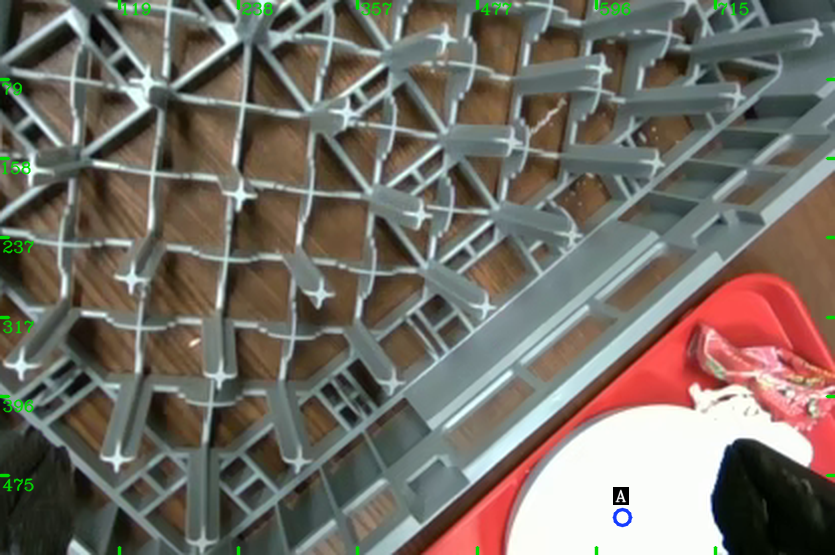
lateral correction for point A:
right
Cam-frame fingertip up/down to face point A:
down
